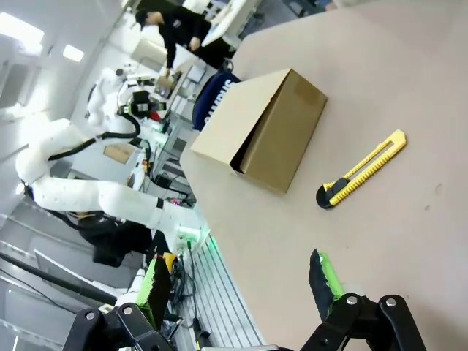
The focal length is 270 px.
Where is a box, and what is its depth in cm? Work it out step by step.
Location: (257, 133)
Opposite edges: (237, 173), (288, 69)
Apparent size = √((288 − 237)² + (173 − 69)²) = 116 px
Actual size ≈ 18.5 cm
Depth = focal length × actual size / apparent size = 270 × 18.5 / 116 = 43.1 cm
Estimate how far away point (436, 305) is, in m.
0.171
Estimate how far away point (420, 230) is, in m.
0.216
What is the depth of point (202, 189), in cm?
74.6
